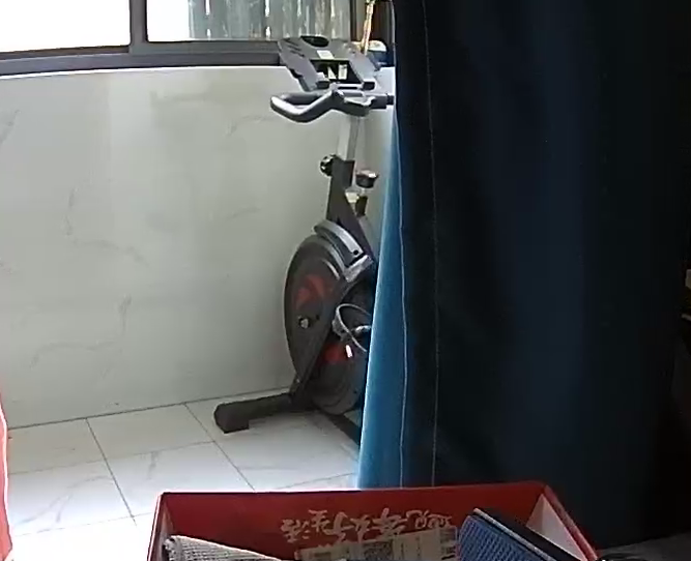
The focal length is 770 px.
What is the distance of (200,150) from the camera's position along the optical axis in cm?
217.4

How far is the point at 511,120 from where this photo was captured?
2.073ft

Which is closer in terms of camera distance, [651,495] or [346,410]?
[651,495]

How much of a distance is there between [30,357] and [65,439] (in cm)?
25.7

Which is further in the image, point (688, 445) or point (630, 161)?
point (688, 445)

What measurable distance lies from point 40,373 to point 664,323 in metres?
1.844

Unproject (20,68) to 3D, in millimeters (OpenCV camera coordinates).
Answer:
(-869, -597, 1940)

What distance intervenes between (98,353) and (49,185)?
51.0cm

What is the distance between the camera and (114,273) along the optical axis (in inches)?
83.65

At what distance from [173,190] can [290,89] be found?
0.464 m

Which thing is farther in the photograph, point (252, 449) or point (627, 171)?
point (252, 449)

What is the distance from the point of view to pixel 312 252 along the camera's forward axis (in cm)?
207.9

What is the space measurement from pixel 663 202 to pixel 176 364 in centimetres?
183.3

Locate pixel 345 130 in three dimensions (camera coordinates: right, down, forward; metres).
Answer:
(0.006, -0.385, 1.982)

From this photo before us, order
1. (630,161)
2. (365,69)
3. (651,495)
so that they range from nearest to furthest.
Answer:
(630,161) → (651,495) → (365,69)

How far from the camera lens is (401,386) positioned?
2.360ft

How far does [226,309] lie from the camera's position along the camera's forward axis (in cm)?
229.9

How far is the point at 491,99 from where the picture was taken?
628mm

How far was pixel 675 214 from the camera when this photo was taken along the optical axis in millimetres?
635

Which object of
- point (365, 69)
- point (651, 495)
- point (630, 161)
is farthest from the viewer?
point (365, 69)

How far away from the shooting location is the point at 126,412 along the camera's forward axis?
2200mm

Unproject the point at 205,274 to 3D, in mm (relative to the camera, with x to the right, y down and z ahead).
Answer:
(-409, -18, 2252)

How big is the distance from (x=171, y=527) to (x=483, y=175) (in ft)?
1.242
